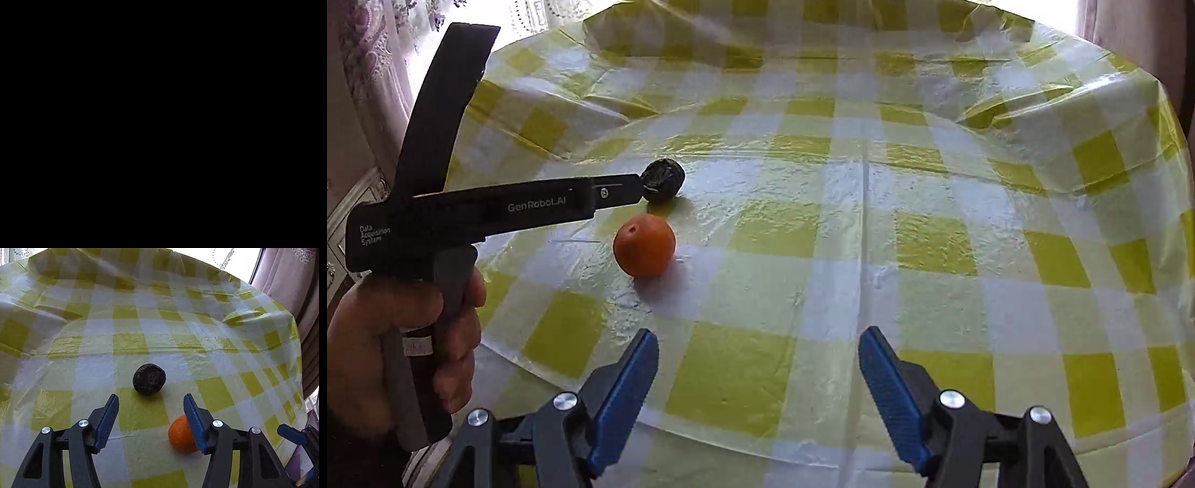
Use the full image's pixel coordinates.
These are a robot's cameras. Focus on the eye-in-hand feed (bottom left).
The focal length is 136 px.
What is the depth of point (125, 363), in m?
0.195
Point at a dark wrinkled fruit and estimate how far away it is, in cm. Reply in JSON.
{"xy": [149, 379], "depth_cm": 15.6}
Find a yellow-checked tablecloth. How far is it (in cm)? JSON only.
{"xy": [129, 340], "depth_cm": 22.9}
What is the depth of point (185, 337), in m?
0.269
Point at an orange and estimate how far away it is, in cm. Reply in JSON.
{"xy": [180, 434], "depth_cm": 11.2}
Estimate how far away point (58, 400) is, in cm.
13.4
